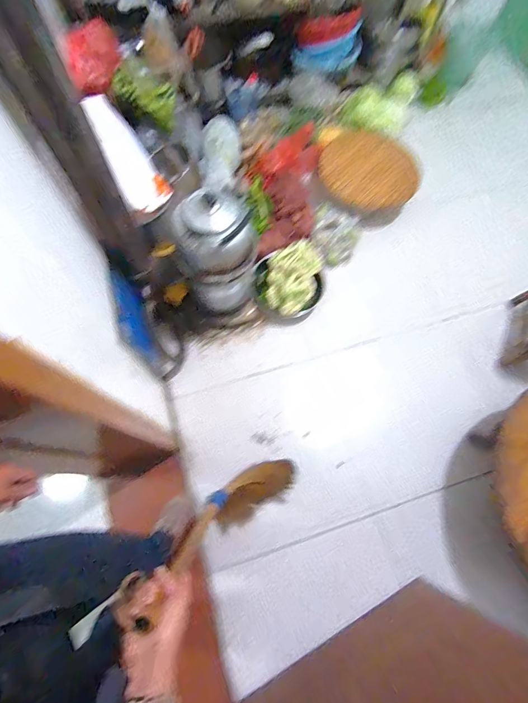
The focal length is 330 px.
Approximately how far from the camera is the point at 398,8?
171.5cm

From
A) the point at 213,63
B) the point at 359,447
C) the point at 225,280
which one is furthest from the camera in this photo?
the point at 213,63

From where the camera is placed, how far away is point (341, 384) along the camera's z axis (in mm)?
1364

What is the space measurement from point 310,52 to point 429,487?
7.221ft

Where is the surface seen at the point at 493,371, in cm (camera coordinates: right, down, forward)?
(94.2, 8.2, 136.8)

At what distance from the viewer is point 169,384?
137.0 centimetres

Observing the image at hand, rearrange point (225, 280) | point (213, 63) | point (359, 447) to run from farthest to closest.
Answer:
point (213, 63) → point (359, 447) → point (225, 280)

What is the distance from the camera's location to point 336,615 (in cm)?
107.2

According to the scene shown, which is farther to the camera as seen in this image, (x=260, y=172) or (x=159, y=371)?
(x=260, y=172)

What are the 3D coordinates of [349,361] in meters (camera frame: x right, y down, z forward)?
(0.364, 0.041, 1.410)

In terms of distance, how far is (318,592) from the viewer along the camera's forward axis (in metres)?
1.102

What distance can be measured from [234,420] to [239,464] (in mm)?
174

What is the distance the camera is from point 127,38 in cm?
134.5

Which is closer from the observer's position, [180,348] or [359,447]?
[359,447]

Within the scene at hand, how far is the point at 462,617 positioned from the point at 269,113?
2365 mm

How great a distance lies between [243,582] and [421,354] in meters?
1.137

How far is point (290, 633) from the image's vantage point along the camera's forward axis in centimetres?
104.1

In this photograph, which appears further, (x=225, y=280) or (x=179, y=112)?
(x=179, y=112)

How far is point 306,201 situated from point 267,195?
0.193 m

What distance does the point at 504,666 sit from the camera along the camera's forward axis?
2.051 ft

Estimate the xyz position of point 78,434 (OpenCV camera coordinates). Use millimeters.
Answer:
(-541, 242, 969)

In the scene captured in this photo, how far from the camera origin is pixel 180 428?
4.296 feet

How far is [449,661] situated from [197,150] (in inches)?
79.62
